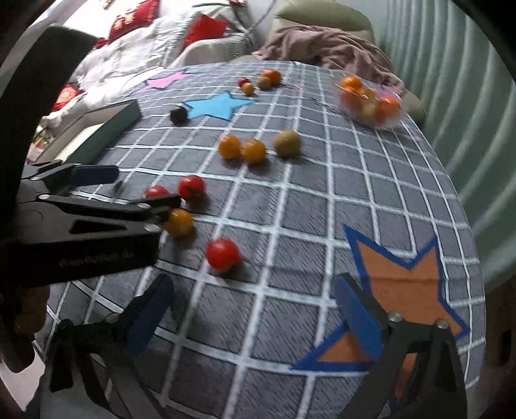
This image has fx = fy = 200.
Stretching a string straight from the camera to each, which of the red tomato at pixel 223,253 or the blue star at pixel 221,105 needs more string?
The blue star.
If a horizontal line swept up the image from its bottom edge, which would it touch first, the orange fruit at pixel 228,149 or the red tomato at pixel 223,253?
The red tomato.
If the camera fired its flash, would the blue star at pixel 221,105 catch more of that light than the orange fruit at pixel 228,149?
No.
